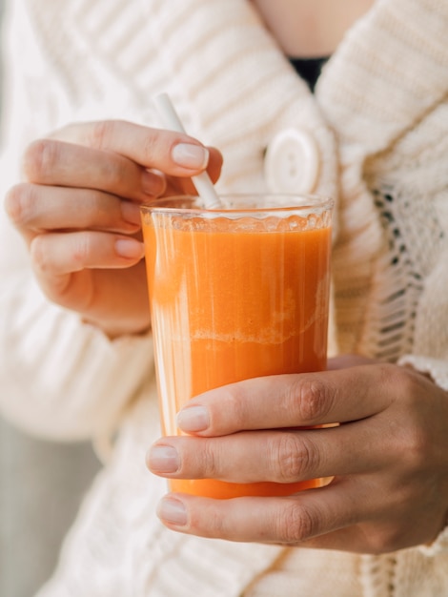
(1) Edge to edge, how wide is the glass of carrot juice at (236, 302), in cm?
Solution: 6.9
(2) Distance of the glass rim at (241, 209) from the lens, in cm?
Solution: 39.6
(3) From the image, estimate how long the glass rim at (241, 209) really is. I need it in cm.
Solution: 8.2
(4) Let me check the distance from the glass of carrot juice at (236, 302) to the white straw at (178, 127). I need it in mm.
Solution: 86
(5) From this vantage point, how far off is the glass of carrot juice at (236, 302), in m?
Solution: 0.378
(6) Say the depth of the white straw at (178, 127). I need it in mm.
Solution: 414
